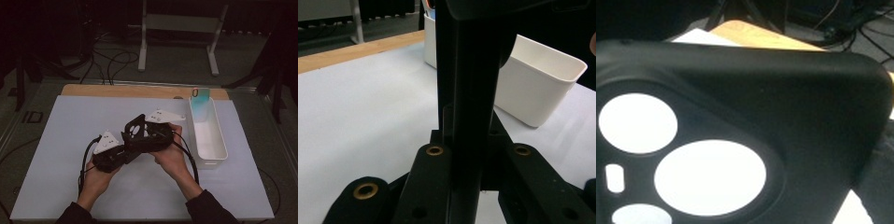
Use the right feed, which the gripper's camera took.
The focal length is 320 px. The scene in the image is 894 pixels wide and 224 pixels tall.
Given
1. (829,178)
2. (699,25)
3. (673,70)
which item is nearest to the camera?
(673,70)

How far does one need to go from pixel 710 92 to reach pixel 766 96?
1.3 cm

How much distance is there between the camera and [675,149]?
74 millimetres

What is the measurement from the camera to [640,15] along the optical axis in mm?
1248

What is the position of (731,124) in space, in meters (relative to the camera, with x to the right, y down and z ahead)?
(-0.003, 0.003, 0.074)

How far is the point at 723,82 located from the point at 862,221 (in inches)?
10.78

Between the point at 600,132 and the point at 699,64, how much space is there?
28 mm

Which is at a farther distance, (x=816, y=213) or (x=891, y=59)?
(x=891, y=59)

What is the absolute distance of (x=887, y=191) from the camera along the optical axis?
85mm

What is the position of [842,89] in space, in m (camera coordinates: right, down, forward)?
(0.021, -0.005, 0.077)

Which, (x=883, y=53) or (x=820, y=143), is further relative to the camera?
(x=883, y=53)

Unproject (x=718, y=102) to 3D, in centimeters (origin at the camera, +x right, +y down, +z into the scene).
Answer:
(-0.6, -0.2, 7.1)

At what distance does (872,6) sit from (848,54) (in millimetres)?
1917

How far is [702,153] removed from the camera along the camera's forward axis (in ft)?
0.251

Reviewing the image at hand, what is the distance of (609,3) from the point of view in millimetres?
1107

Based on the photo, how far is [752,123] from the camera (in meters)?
0.075

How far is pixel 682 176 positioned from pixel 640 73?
29mm

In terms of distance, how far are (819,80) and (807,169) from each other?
0.024 m

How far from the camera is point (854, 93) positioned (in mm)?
78

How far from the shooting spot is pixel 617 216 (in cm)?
8.1

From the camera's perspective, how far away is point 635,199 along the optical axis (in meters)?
0.080

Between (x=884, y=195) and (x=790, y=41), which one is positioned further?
(x=790, y=41)

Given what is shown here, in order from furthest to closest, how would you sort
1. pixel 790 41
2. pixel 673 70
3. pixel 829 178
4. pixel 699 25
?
pixel 699 25 → pixel 790 41 → pixel 829 178 → pixel 673 70
